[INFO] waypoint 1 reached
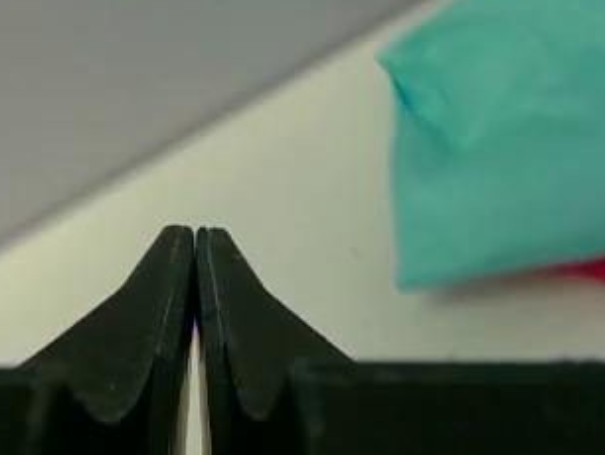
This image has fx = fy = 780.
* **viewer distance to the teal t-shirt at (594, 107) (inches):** 19.3
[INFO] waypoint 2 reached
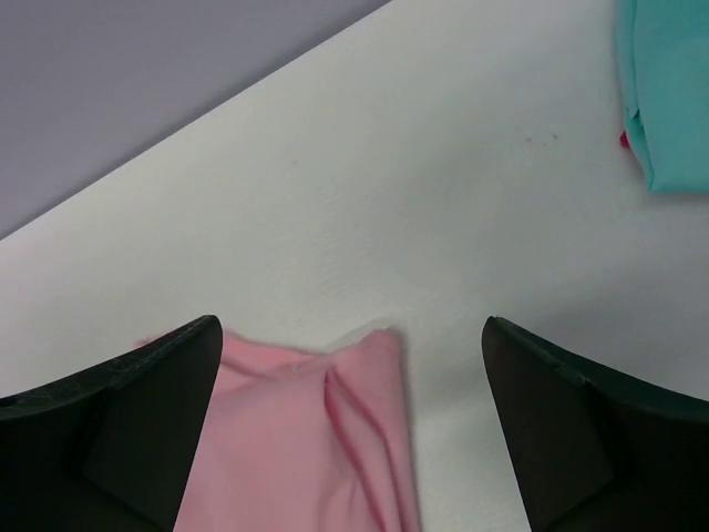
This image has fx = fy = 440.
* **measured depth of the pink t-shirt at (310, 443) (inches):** 12.4
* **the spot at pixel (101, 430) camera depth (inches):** 3.2
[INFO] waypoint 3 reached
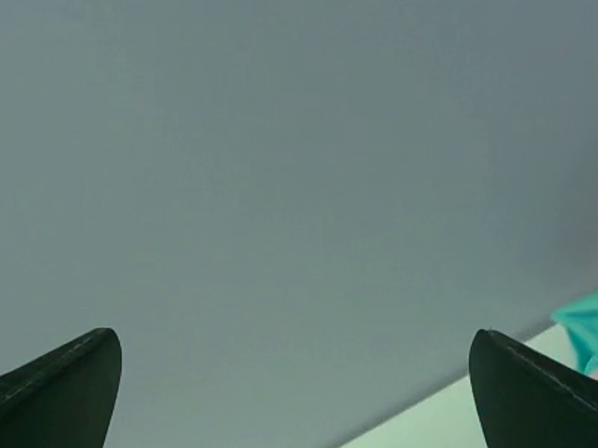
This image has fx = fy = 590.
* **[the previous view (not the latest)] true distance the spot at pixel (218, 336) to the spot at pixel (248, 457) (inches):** 8.6
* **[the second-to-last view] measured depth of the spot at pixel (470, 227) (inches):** 12.1
